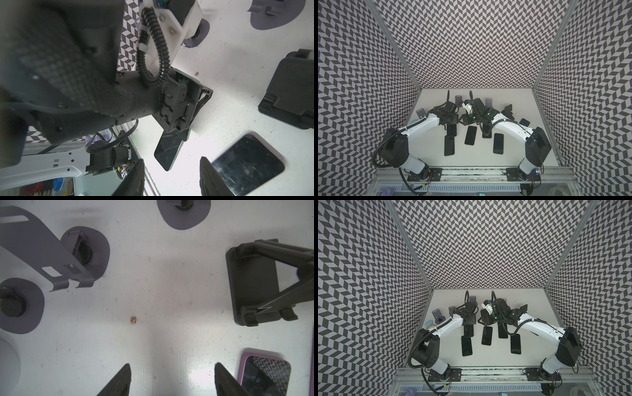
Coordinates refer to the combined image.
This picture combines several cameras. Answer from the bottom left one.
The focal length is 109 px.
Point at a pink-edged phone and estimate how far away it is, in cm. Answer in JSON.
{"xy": [264, 376], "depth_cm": 16.9}
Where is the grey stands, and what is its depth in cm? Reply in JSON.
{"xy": [44, 249], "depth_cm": 12.2}
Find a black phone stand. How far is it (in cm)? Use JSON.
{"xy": [253, 282], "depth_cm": 17.0}
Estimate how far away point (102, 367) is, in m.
0.178
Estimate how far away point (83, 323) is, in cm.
17.9
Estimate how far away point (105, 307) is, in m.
0.179
